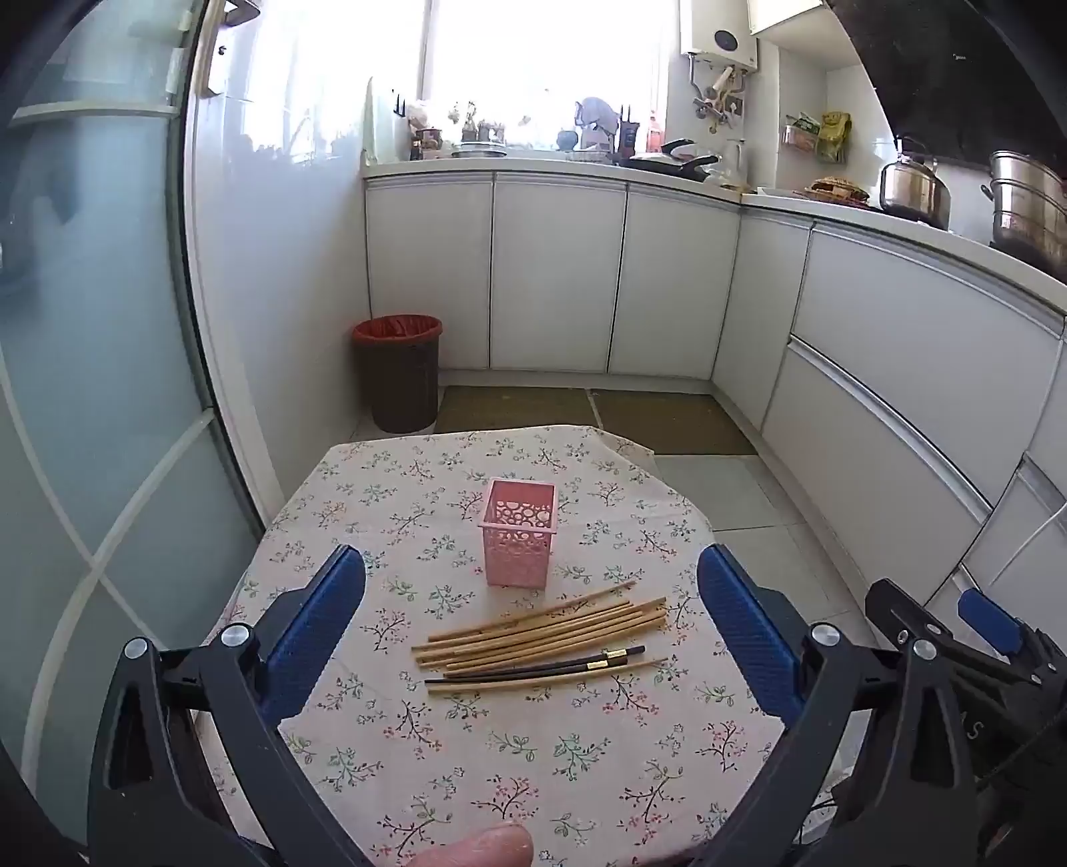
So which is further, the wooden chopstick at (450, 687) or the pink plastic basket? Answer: pink plastic basket
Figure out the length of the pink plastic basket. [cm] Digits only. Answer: 11.9
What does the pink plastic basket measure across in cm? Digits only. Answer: 6.9
